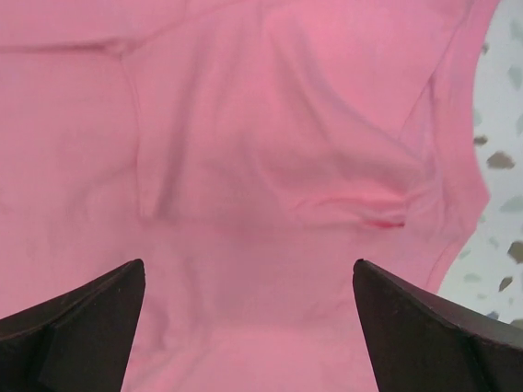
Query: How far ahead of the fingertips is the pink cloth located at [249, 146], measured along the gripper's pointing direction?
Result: Around 10.8 centimeters
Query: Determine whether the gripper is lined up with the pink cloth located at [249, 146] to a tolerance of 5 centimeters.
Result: Yes
